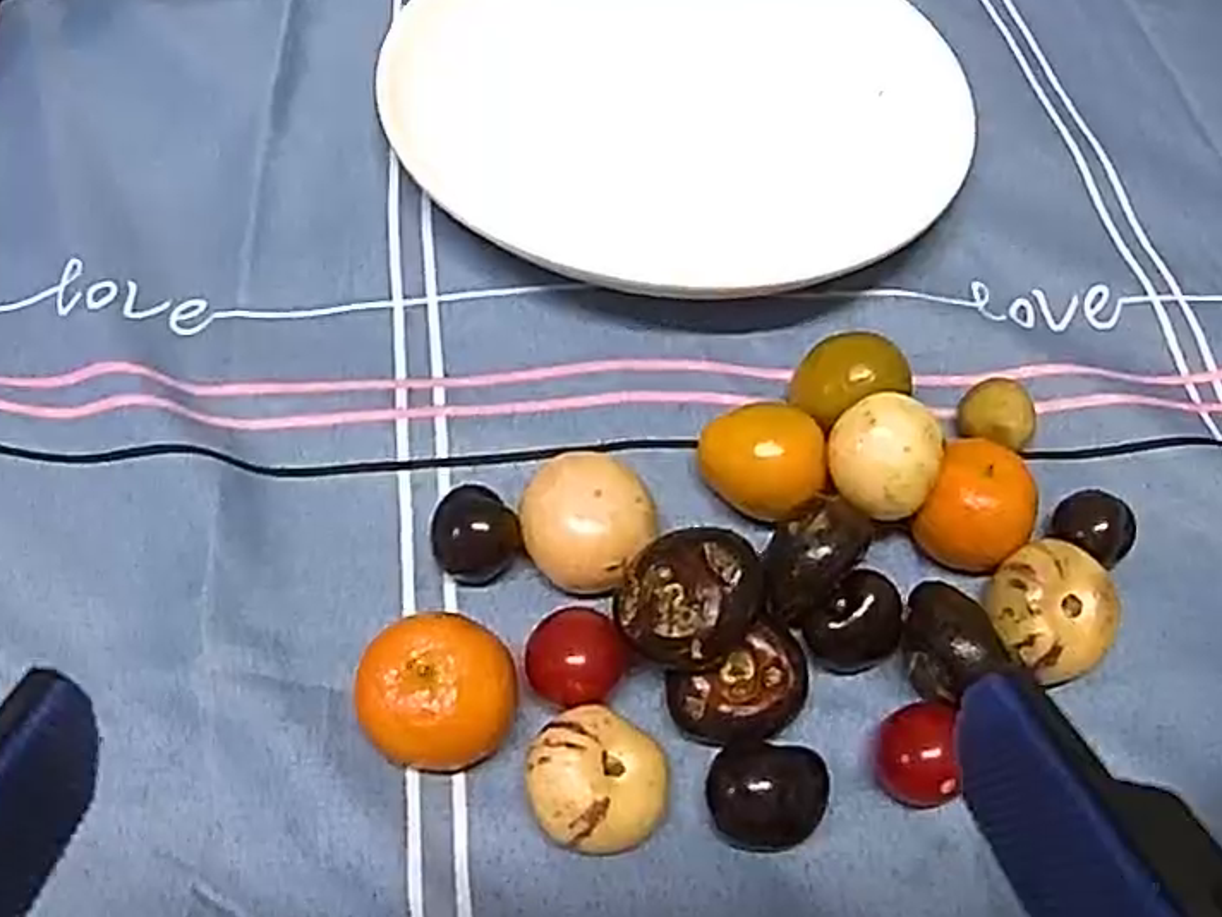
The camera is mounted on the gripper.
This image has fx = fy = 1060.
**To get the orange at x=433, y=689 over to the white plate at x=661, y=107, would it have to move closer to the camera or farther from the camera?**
farther

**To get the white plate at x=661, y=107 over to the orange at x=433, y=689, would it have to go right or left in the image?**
left

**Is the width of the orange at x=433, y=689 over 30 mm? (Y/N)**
Y

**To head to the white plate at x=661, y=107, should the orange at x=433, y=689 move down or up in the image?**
up

